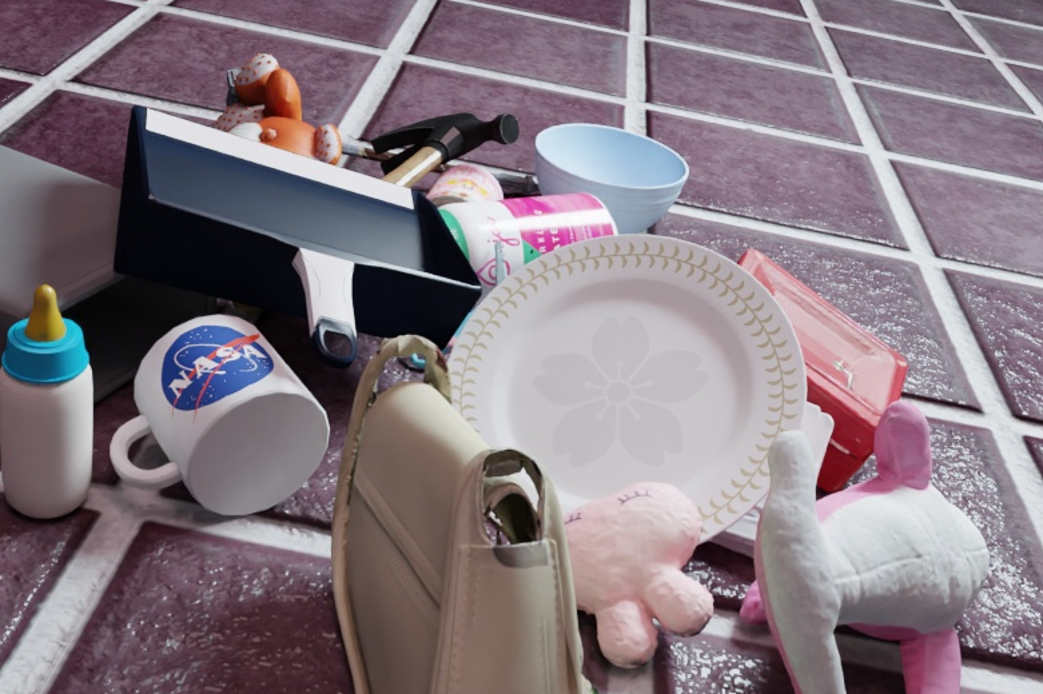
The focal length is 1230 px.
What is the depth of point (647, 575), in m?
0.690
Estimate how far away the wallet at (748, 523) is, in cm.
81.9
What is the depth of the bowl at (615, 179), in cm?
119.2
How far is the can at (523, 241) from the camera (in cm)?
102.4
